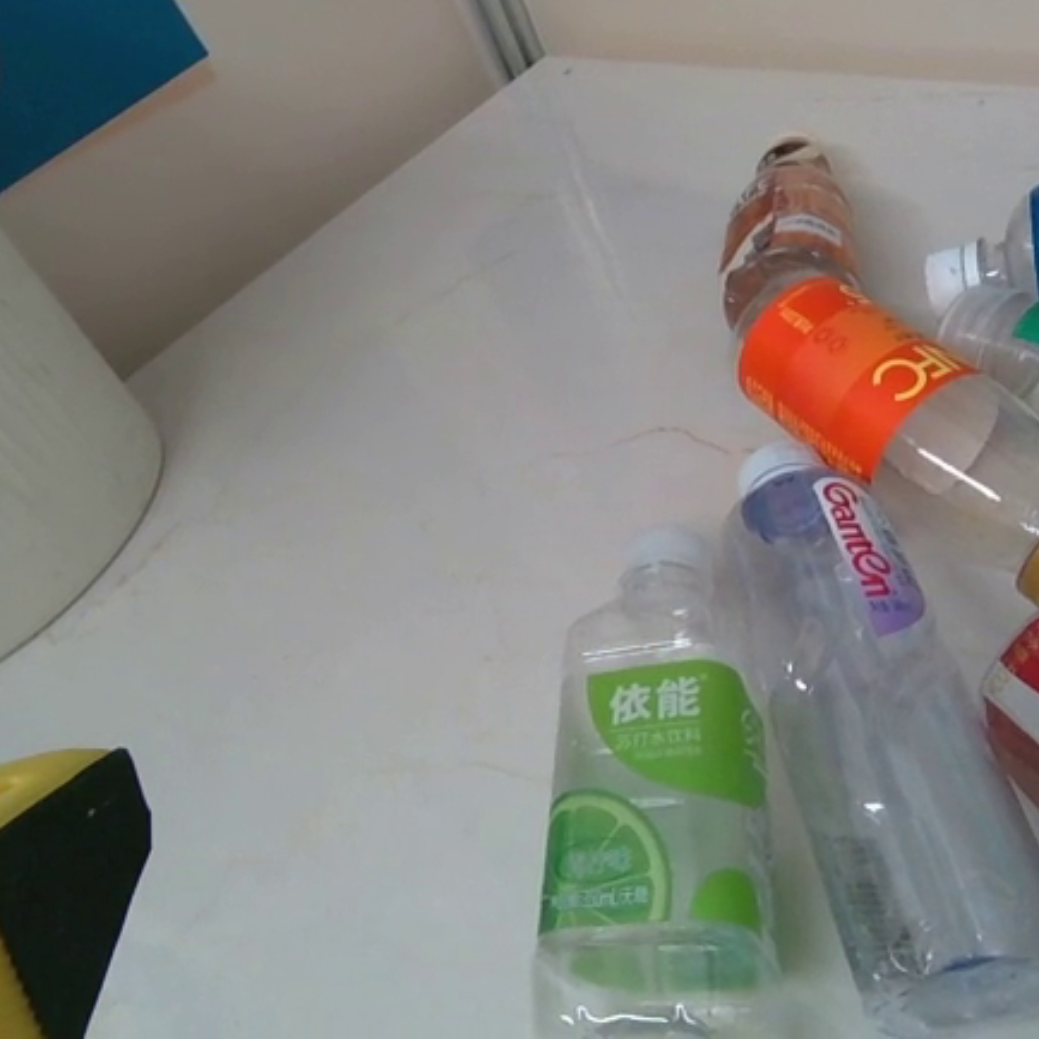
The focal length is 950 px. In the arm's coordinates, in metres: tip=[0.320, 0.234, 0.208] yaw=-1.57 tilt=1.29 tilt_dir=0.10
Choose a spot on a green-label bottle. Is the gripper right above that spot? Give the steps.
Green-label bottle: at (658, 824)
Spot straight below the gripper: below the picture
Gap right in the picture ~ -0.032 m
Gap up in the picture ~ 0.064 m
Picture right, in the arm's axes = (cos(yaw), sin(yaw)) = (cos(-1.57), sin(-1.57)) = (0.001, -1.000)
Picture up, in the arm's axes = (-sin(yaw), cos(yaw)) = (1.000, 0.001)
Move = gap right * picture right + gap up * picture up = -0.032 * (0.001, -1.000) + 0.064 * (1.000, 0.001) = (0.064, 0.032) m
Goal = tip + move = (0.320, 0.234) + (0.064, 0.032) = (0.384, 0.266) m
Length of the move = sqrt(0.064**2 + 0.032**2) = 0.072 m
Lined up (within 0.02 m)? 0.072 >= 0.02, so no
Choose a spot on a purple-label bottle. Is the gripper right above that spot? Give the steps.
Purple-label bottle: at (881, 752)
Spot straight below the gripper: below the picture
Gap right in the picture ~ 0.025 m
Gap up in the picture ~ 0.078 m
Picture right, in the arm's axes = (cos(yaw), sin(yaw)) = (cos(-1.57), sin(-1.57)) = (0.001, -1.000)
Picture up, in the arm's axes = (-sin(yaw), cos(yaw)) = (1.000, 0.001)
Move = gap right * picture right + gap up * picture up = 0.025 * (0.001, -1.000) + 0.078 * (1.000, 0.001) = (0.078, -0.025) m
Goal = tip + move = (0.320, 0.234) + (0.078, -0.025) = (0.398, 0.209) m
Length of the move = sqrt(0.078**2 + (-0.025)**2) = 0.082 m
Lined up (within 0.02 m)? 0.082 >= 0.02, so no
